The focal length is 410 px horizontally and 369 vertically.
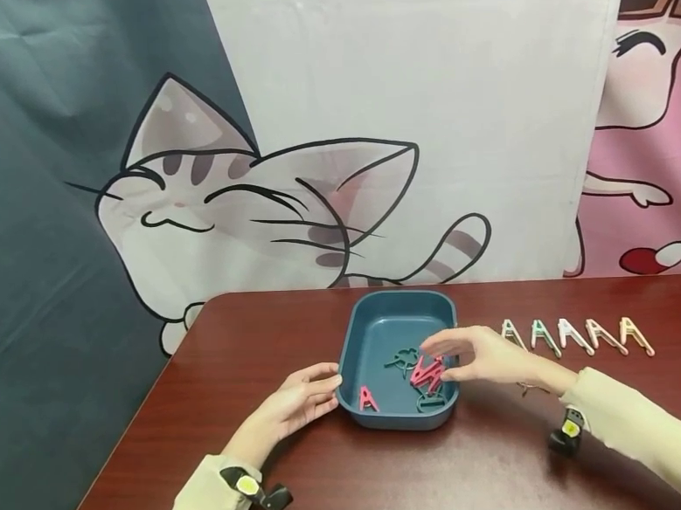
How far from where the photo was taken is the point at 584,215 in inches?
25.27

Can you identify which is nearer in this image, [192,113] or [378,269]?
[192,113]

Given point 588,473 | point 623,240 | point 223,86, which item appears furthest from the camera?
point 623,240

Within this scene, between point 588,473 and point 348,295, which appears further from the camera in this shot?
point 348,295

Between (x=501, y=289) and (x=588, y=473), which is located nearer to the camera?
(x=588, y=473)

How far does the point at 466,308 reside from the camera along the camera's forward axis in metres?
0.72

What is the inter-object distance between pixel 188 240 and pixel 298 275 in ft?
0.69

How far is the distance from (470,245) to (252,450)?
18.87 inches

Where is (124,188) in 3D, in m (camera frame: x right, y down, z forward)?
(-0.336, -0.117, 0.681)

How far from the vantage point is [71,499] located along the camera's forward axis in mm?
547

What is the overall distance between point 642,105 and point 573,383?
0.44 meters

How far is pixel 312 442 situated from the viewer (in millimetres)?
561

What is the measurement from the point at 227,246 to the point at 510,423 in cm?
56.7

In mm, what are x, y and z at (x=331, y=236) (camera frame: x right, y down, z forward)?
(-15, -37, 744)

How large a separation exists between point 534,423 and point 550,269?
32.7 cm

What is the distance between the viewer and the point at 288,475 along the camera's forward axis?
20.91 inches

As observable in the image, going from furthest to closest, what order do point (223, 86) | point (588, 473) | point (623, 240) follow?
point (623, 240) → point (223, 86) → point (588, 473)

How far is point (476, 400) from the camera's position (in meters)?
0.56

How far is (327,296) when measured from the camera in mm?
822

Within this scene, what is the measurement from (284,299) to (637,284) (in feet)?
2.21

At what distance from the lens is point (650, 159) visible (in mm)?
566

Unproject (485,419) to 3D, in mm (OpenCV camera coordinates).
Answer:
(194, 244, 532)

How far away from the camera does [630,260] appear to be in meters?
0.68
